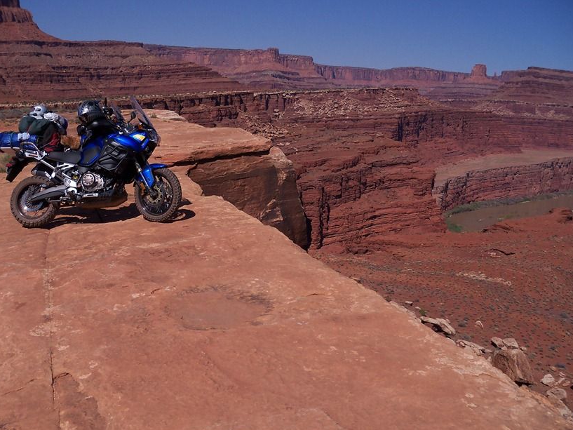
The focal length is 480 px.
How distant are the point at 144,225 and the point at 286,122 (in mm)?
49129

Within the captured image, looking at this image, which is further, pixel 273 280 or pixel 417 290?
pixel 417 290

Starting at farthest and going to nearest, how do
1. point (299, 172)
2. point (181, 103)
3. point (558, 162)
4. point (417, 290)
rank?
point (558, 162)
point (181, 103)
point (299, 172)
point (417, 290)

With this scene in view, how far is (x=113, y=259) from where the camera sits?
3.96 meters

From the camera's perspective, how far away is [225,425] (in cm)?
197

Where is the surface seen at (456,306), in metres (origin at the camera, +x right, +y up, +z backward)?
(4.21, -2.27, -11.86)

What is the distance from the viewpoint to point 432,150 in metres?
66.6

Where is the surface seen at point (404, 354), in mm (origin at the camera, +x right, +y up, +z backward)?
(616, -730, -2489)

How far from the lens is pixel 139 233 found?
4720 mm

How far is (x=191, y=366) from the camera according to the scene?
2.41m

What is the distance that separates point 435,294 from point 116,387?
11.7m

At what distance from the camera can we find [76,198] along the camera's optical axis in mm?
5107

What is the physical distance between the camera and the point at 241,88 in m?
66.7

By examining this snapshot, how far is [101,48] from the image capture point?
238 ft

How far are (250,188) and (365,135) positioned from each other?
2905 centimetres

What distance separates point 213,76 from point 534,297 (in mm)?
60651

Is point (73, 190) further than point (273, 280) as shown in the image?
Yes

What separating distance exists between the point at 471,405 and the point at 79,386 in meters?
1.82

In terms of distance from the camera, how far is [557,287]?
14572mm

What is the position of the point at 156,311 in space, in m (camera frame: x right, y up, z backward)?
(-0.83, -0.62, -3.04)

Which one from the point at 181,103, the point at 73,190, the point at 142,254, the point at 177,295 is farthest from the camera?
the point at 181,103

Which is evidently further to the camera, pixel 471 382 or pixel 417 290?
pixel 417 290

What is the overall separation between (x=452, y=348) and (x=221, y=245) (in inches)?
90.1
